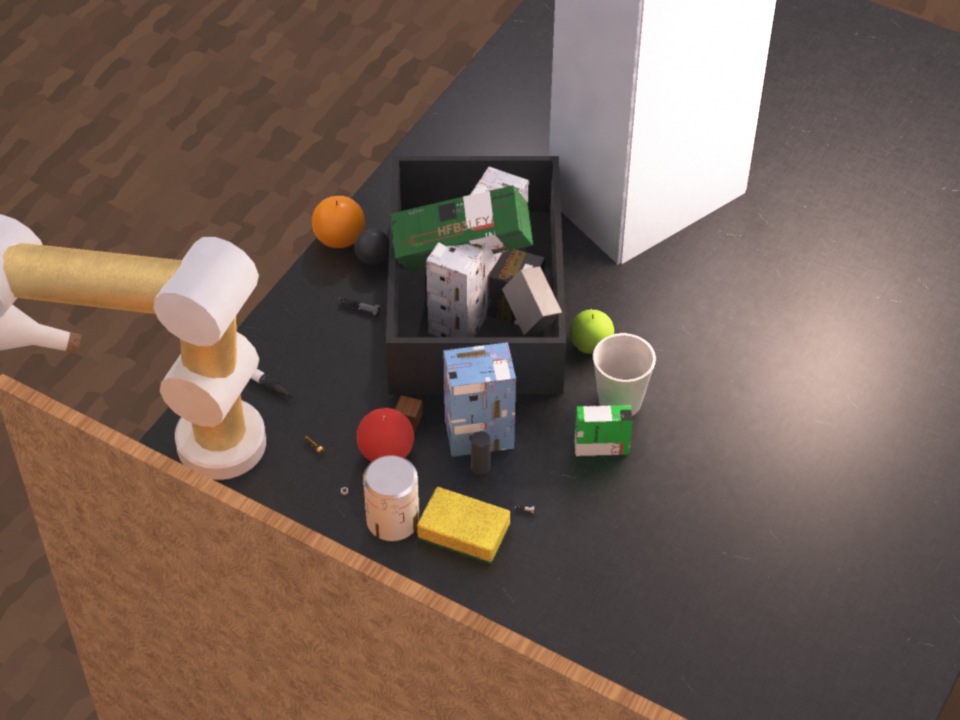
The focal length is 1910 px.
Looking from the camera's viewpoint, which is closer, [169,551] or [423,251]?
[169,551]

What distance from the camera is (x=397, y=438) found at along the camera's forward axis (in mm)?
2713

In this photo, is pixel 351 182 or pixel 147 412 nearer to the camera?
pixel 147 412

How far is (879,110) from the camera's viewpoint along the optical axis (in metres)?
3.23

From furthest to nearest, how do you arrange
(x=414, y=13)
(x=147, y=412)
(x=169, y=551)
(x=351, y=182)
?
(x=414, y=13)
(x=351, y=182)
(x=147, y=412)
(x=169, y=551)

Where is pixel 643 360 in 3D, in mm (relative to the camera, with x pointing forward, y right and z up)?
(2795, 239, -1)

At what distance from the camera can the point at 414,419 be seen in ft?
9.13

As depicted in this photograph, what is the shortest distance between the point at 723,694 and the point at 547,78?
1.21 m

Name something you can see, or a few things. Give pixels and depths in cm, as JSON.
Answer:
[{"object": "cube", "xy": [410, 410], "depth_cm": 278.5}, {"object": "box", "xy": [479, 396], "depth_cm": 267.3}]

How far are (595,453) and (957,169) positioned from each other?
849mm

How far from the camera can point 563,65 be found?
2.85m

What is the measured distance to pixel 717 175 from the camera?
3.02 metres

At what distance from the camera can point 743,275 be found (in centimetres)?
299.5

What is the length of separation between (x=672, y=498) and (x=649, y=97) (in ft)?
1.90

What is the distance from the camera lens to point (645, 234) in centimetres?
299.7

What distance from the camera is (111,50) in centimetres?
470.3

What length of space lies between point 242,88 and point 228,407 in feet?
6.97

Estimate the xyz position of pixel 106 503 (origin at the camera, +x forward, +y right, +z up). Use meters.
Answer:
(2.475, -0.484, -0.186)
